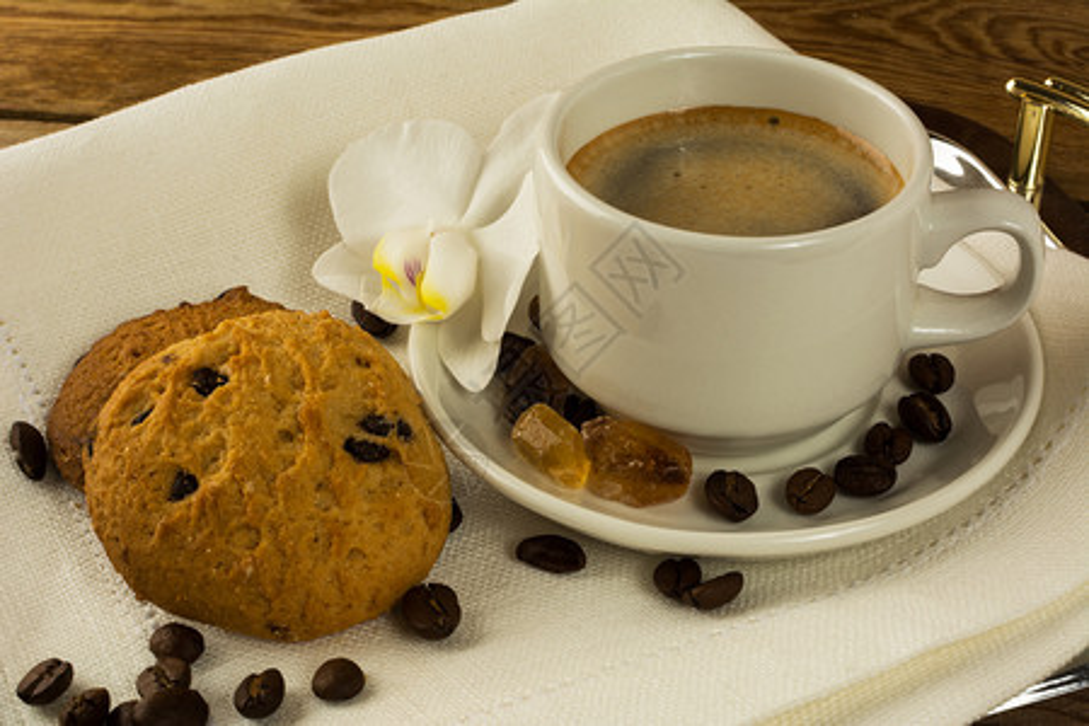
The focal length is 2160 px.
Along whichever side is longest, how long is the cup rim located at 734,240? [centimetres]
Answer:
6.7
Along whichever side is longest, how long is the roasted coffee bean located at 552,552? [centimetres]
Answer:
1.2
Can you estimate how wide the stacked cookie located at 267,475 actually is? [centimetres]
Answer:
6.1
